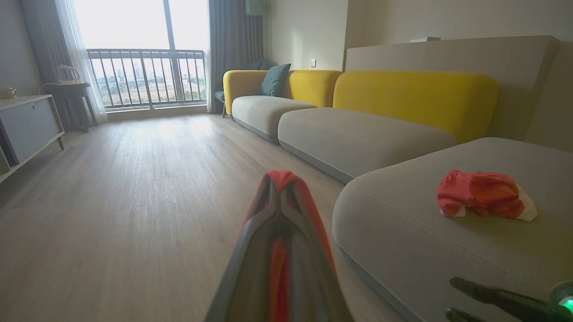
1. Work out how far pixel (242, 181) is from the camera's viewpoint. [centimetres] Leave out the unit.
135.5
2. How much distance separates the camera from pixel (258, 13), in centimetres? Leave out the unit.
299.9
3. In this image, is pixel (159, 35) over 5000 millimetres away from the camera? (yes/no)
No
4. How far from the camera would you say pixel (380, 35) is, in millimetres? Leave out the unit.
1965
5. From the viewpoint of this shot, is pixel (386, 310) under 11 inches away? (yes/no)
No
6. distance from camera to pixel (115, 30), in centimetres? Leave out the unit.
274.0
